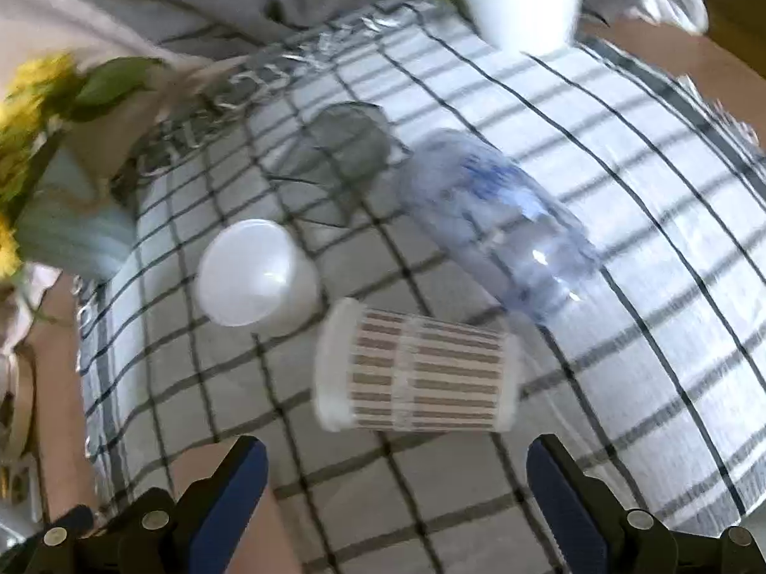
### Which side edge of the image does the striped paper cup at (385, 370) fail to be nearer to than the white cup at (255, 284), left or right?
Left.

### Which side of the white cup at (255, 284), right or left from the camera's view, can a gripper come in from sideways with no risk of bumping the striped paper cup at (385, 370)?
Left.

